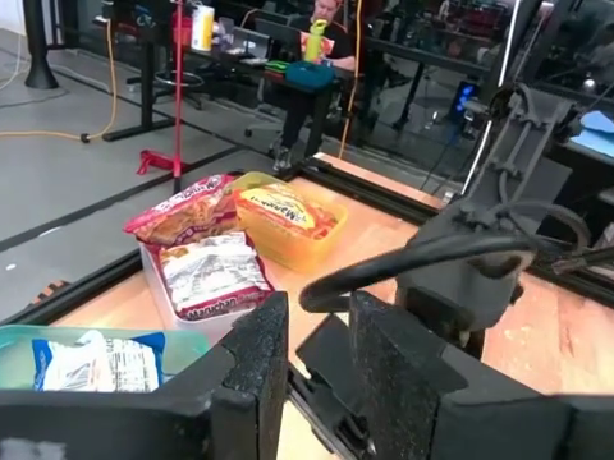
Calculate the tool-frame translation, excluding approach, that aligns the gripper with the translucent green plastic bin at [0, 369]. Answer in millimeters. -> 264 millimeters left / 188 millimeters down
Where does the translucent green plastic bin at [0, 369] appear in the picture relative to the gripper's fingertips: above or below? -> below
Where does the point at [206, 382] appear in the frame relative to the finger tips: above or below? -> below
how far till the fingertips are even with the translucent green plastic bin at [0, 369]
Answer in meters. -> around 0.210 meters
